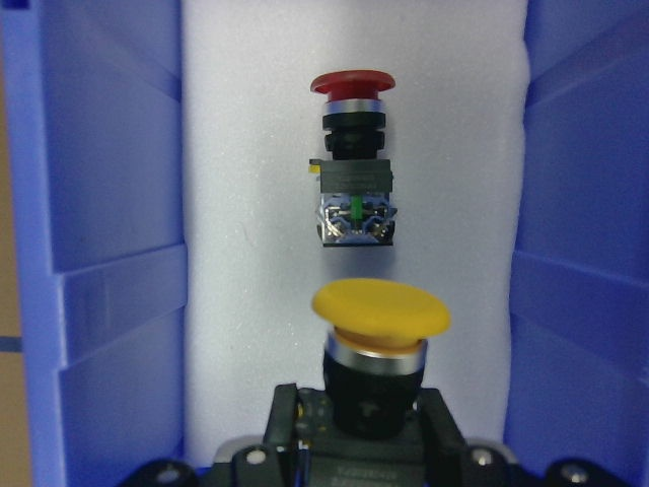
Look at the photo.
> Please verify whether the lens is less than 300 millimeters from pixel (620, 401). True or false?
true
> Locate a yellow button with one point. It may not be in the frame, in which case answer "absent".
(381, 310)
